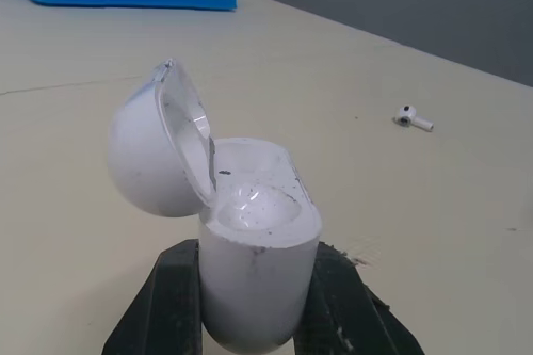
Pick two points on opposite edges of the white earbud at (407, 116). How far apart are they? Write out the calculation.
Real size ~ 2.5 cm
Endpoints: (395, 114), (426, 119)
Apparent size = sqrt((426 - 395)**2 + (119 - 114)**2) = 31 px
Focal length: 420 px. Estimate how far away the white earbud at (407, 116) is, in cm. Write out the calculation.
Depth = focal length * real size / apparent size = 420 * 2.5 / 31 = 33.9 cm
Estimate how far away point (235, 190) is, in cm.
7.2
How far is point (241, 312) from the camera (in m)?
0.071
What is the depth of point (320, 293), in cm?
7.0
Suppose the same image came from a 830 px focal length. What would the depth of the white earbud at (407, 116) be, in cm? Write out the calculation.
Depth = focal length * real size / apparent size = 830 * 2.5 / 31 = 66.9 cm
